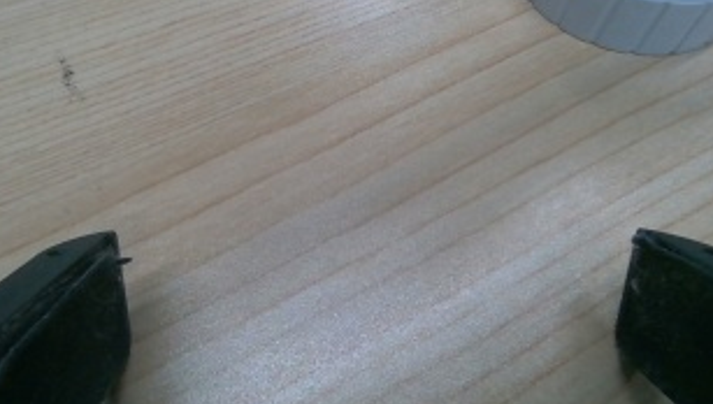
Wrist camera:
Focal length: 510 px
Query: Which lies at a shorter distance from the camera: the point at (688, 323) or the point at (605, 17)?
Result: the point at (688, 323)
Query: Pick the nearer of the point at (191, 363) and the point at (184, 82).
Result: the point at (191, 363)
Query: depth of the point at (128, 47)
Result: roughly 0.126 metres
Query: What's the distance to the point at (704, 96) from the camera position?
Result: roughly 0.129 metres
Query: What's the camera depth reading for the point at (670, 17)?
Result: roughly 0.126 metres
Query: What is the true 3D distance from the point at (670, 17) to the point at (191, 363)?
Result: roughly 0.132 metres
